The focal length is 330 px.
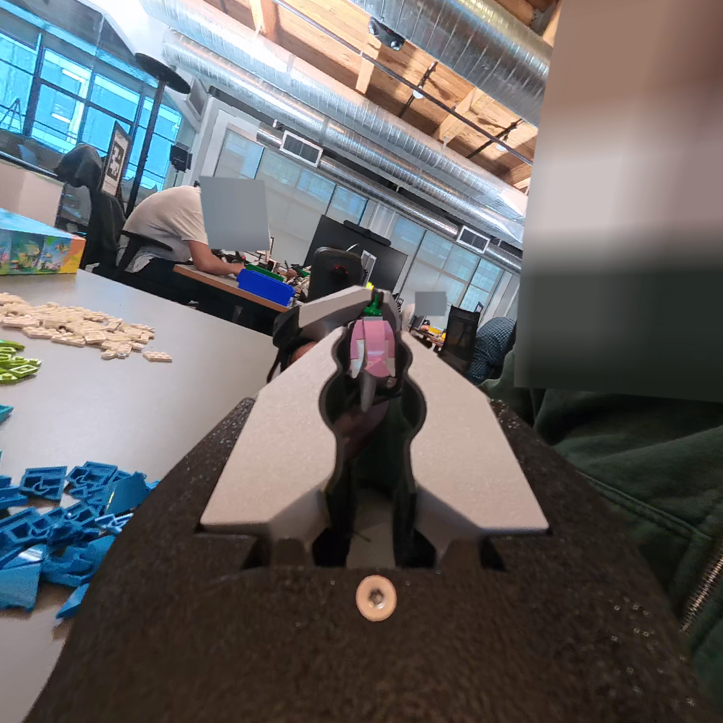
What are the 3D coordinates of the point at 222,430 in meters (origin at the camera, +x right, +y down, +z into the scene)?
(-0.034, 0.018, 0.085)

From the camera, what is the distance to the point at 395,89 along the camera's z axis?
4249mm

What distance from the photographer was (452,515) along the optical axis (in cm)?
6.5

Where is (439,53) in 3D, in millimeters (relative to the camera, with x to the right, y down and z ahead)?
(558, -2130, 2345)

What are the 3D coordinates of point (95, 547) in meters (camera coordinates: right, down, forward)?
(-0.112, 0.079, 0.144)

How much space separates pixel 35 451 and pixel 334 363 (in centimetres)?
20.2

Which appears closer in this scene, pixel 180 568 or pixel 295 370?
pixel 180 568

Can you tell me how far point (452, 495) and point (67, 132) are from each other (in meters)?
6.421

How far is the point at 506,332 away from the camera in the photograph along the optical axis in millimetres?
2388

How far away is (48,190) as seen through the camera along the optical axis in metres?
3.481

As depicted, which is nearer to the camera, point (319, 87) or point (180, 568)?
point (180, 568)

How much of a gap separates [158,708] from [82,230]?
204.94 inches

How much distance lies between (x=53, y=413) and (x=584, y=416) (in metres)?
0.374

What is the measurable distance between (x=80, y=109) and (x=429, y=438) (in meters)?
6.435

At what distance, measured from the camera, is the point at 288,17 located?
3.792 meters

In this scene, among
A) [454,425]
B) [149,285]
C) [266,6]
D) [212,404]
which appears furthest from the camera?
[266,6]

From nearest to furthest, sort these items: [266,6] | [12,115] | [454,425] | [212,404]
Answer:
[454,425] < [212,404] < [266,6] < [12,115]

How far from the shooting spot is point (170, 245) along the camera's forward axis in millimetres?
1735

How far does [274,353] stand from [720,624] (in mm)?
572

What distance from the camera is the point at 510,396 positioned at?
1.124 ft

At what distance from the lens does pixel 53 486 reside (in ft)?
0.560

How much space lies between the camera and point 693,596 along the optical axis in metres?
0.146

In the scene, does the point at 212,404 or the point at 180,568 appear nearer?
the point at 180,568
